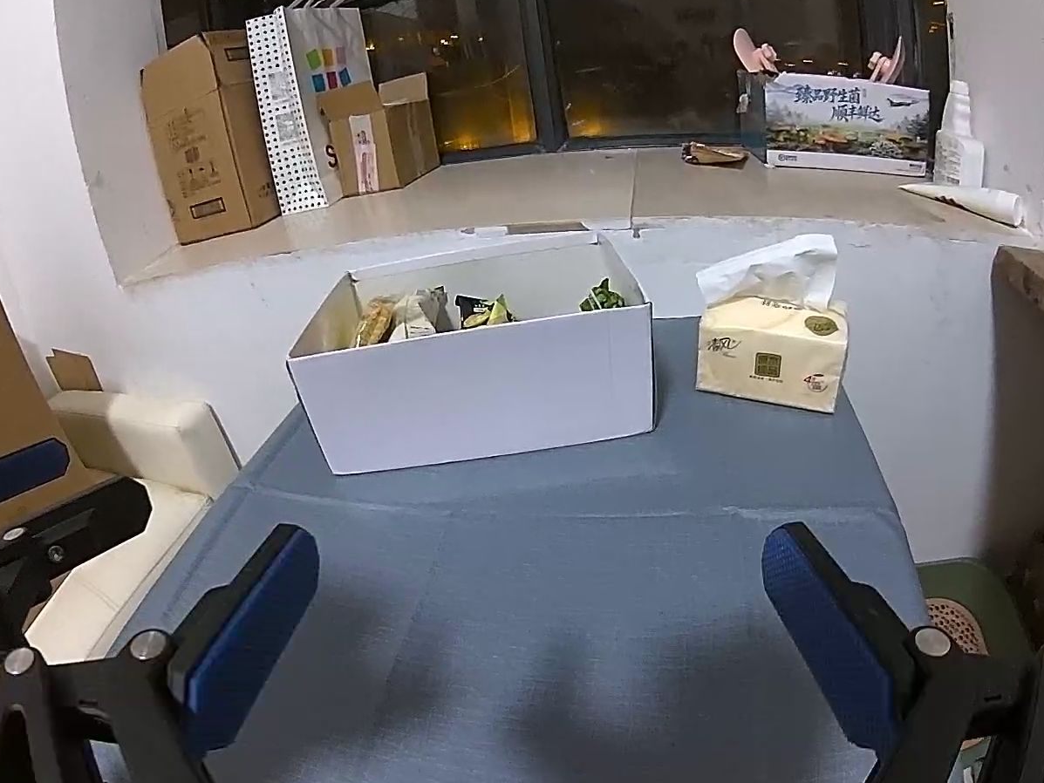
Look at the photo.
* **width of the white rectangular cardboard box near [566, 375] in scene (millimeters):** 280
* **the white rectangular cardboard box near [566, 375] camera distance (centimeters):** 41.1
